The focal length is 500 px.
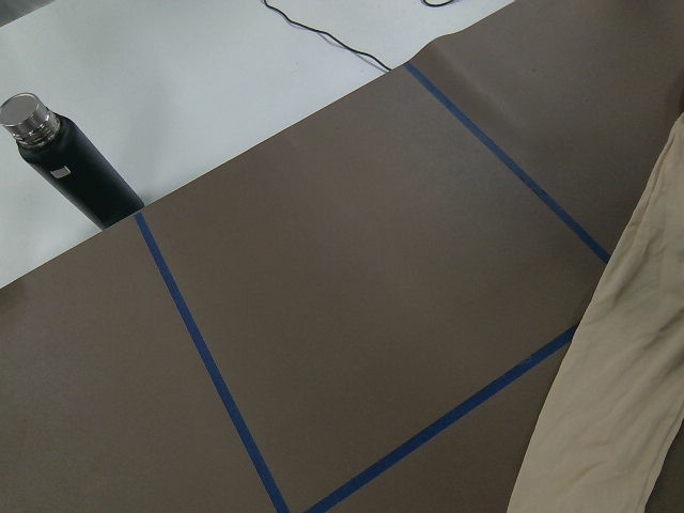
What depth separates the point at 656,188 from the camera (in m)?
0.537

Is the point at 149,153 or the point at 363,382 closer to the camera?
the point at 363,382

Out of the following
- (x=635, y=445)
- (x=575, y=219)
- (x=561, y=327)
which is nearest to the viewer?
(x=635, y=445)

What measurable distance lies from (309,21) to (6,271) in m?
0.632

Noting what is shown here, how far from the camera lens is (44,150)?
559 millimetres

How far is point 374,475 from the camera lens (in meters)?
0.448

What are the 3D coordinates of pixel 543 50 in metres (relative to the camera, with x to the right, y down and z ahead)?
(0.263, -0.273, 0.649)

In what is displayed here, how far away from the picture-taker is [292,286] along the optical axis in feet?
1.775

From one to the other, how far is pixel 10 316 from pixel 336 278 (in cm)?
37.7

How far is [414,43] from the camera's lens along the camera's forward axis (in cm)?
82.8

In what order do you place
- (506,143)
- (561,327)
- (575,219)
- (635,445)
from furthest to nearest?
(506,143) → (575,219) → (561,327) → (635,445)

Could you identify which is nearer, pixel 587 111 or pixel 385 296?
pixel 385 296

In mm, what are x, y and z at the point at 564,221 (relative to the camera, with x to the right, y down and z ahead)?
(240, -41, 537)

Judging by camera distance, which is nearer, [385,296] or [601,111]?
[385,296]

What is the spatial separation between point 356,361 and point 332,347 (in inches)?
1.11

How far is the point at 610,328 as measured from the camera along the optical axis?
1.570 ft

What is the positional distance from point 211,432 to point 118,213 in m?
0.337

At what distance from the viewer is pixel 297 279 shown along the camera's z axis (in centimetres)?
54.4

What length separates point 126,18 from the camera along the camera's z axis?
947mm

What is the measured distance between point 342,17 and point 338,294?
1.901 ft

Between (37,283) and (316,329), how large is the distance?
13.39 inches

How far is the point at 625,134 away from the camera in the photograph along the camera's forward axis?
1.894 ft

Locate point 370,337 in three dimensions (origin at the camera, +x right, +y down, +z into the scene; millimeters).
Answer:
(28, 79, 506)
